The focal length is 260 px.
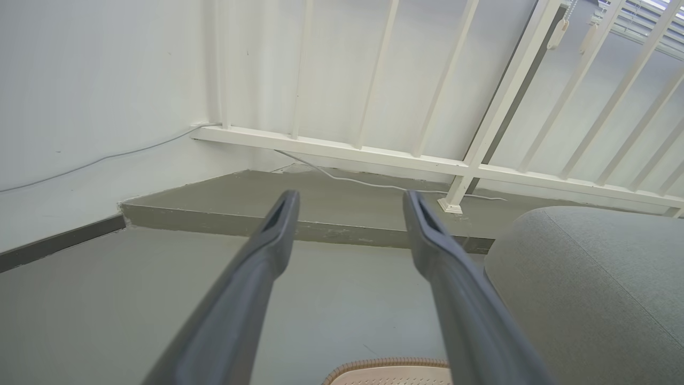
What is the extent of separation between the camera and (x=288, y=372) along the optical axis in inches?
18.26

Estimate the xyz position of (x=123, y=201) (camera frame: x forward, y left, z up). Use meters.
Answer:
(0.626, 0.531, -0.045)

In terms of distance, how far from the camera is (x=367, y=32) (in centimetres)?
79.6

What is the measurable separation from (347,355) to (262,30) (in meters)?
0.80

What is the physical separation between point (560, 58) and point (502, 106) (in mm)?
322

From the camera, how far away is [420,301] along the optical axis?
2.136 ft

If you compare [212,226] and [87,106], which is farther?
[212,226]

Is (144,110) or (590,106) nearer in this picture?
(144,110)

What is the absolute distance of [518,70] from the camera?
2.216 feet

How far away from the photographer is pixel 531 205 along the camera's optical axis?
1.05 metres

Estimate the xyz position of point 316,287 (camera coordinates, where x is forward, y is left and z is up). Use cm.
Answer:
(62.8, 5.6, -25.0)

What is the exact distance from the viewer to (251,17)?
2.112 feet

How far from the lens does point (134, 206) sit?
2.084 feet

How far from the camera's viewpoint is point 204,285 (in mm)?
572

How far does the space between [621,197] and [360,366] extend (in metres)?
1.15

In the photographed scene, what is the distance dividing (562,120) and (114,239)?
1346mm

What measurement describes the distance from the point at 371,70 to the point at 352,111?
0.481ft

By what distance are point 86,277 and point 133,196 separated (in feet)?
0.66

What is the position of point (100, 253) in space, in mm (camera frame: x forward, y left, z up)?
(580, 553, -163)

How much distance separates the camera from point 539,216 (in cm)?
54.8
